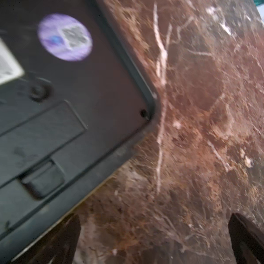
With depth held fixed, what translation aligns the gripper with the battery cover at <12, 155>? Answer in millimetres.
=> left by 65, then up by 50
